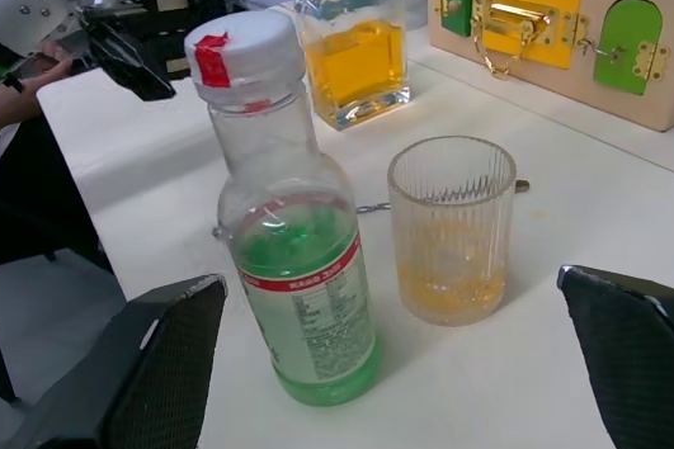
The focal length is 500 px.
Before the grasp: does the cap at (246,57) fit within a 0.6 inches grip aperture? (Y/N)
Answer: N
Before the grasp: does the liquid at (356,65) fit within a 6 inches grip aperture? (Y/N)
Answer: Y
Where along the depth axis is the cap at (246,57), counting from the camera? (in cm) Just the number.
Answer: 15.6
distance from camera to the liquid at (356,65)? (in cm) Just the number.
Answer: 47.1
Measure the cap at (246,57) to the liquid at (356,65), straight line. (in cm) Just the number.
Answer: 33.8
